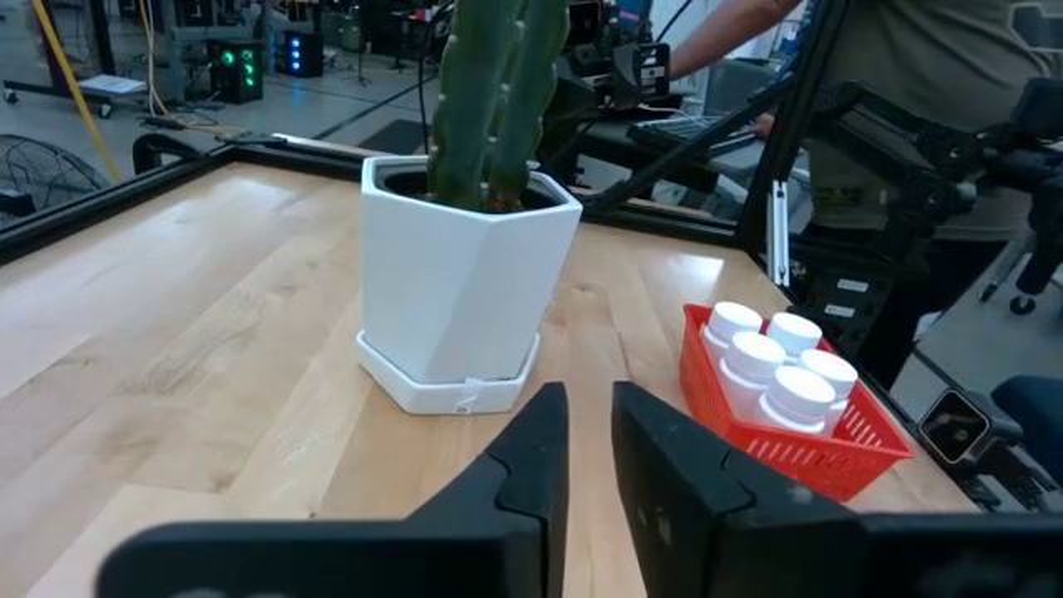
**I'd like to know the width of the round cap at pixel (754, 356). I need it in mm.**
31

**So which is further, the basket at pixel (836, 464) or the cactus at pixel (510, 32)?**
basket

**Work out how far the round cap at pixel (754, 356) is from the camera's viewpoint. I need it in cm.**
34.9

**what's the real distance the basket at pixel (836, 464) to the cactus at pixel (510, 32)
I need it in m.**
0.318

